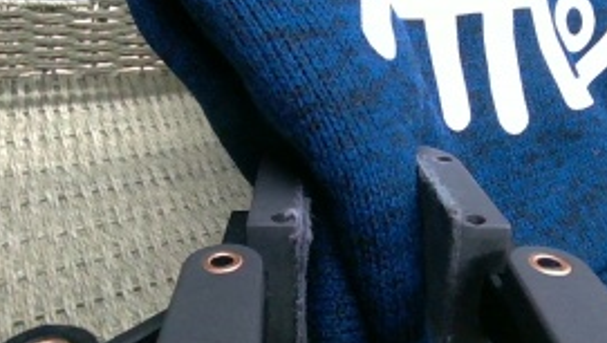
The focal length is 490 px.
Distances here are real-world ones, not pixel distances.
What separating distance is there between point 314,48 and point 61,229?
273 millimetres

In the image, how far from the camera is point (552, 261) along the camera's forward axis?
6.8 centimetres

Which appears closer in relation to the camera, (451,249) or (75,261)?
(451,249)

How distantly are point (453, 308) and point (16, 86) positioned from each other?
379 millimetres

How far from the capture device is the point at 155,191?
34.4 cm

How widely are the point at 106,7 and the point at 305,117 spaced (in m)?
0.327

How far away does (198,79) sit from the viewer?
0.102 metres

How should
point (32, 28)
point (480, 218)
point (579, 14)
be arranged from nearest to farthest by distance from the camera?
point (480, 218), point (579, 14), point (32, 28)

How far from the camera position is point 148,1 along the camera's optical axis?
9.6 cm

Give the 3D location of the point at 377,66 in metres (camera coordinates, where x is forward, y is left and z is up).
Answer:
(0.091, -0.014, 0.020)

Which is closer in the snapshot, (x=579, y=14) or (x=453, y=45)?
(x=453, y=45)

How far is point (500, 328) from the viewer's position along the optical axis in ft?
0.233

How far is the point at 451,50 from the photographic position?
0.131 m

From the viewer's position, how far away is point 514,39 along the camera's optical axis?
0.153 meters

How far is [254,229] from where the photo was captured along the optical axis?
0.075m

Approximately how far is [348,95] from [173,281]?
9.96 inches

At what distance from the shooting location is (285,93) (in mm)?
83

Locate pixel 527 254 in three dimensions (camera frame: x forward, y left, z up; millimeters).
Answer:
(69, -32, -12)

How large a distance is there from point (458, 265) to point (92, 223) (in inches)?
11.32

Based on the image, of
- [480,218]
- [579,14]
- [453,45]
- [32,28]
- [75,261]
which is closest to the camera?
[480,218]

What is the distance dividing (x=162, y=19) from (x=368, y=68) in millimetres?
43

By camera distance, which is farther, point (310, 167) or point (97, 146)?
point (97, 146)

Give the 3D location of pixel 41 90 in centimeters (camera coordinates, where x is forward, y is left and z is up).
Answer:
(36.6, 19.7, 6.1)
